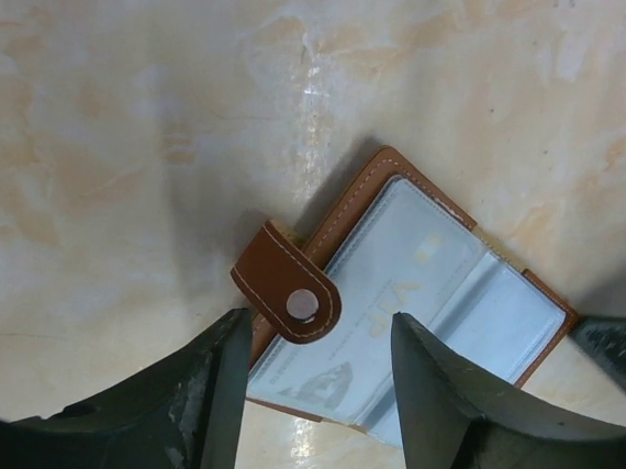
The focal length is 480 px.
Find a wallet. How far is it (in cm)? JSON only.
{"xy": [398, 255], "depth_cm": 17.6}
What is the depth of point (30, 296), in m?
0.137
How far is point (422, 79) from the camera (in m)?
0.154
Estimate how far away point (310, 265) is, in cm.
14.5
